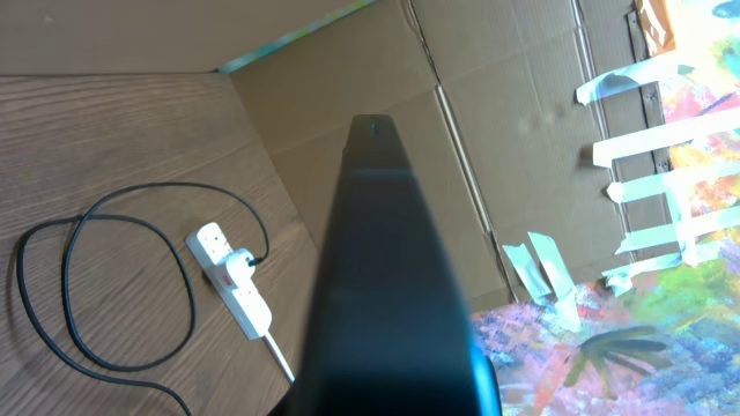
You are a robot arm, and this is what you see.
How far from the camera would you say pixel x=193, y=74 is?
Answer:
Its depth is about 74.7 centimetres.
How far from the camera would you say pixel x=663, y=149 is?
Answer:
Its depth is about 84.3 centimetres.
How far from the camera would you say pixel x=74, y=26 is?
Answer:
Its depth is about 38.1 centimetres.
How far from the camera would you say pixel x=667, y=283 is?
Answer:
Its depth is about 95.4 centimetres.
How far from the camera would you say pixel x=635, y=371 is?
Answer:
Its depth is about 105.2 centimetres.
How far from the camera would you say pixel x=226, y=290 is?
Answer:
Its depth is about 58.9 centimetres.
